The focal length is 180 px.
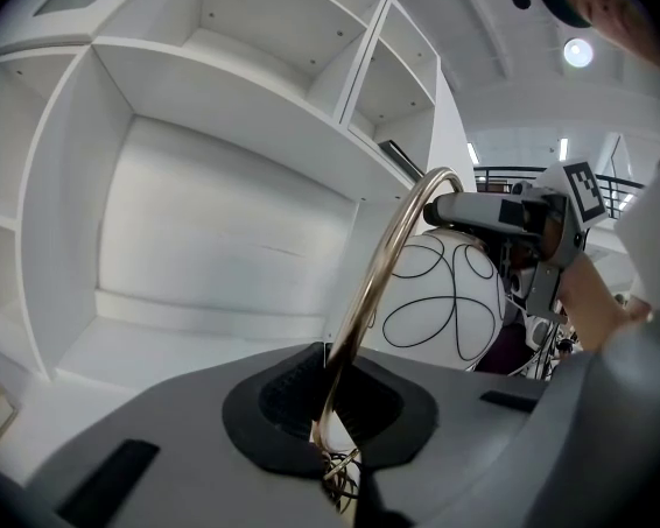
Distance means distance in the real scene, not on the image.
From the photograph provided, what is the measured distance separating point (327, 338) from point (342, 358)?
564 mm

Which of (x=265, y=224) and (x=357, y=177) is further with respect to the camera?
(x=265, y=224)

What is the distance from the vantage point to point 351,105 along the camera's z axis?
23.3 cm

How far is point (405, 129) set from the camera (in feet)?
1.457

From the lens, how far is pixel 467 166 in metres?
1.208

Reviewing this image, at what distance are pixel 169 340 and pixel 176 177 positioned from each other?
412mm

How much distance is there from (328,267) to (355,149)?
0.381 m

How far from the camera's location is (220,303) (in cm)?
41.5

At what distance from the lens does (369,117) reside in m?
0.506

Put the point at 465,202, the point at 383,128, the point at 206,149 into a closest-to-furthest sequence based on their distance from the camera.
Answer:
the point at 465,202 → the point at 206,149 → the point at 383,128

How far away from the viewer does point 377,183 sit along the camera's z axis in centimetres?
39.0

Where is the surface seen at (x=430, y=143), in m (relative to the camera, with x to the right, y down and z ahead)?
(0.273, -0.318, 0.378)

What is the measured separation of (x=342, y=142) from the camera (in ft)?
0.861

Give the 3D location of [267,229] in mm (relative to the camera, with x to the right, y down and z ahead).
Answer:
(-168, -94, 451)

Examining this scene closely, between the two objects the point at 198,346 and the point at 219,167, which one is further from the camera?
the point at 198,346

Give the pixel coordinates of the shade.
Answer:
[437, 296]

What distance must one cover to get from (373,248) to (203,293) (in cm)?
48.2

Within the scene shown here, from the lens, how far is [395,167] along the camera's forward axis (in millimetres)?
320
